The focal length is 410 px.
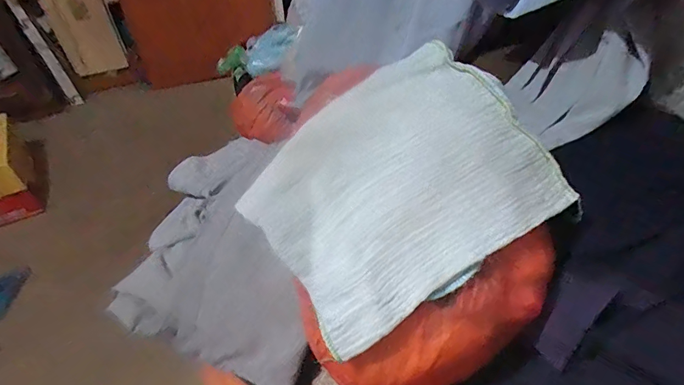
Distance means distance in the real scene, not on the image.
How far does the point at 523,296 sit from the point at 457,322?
0.198ft

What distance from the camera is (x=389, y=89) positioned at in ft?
1.126

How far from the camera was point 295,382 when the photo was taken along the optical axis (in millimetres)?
405

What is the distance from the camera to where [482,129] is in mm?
325

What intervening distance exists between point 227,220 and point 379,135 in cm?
23.5

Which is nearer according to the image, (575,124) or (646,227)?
(646,227)

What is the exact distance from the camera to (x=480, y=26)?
0.507m

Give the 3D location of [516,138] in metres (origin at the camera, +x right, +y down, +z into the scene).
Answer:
(0.144, -0.044, 0.334)

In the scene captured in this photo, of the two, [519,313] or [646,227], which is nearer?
[519,313]

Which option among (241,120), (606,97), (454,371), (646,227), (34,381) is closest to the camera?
(454,371)

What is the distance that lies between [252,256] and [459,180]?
246 millimetres

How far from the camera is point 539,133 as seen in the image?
0.471 m

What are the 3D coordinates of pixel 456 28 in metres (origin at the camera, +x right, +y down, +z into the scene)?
(0.144, -0.206, 0.511)

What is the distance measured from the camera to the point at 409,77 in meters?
0.351

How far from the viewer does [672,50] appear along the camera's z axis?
383 millimetres

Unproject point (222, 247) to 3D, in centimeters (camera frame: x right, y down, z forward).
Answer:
(-13.5, 6.2, 45.6)

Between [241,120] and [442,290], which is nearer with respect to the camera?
[442,290]

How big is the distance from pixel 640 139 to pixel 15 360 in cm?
198.9

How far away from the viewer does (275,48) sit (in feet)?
3.366

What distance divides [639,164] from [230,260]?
16.42 inches

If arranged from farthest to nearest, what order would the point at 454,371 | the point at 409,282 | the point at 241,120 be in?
the point at 241,120 → the point at 454,371 → the point at 409,282

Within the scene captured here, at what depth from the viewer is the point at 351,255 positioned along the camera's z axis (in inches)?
11.62

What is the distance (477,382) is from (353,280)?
6.60 inches
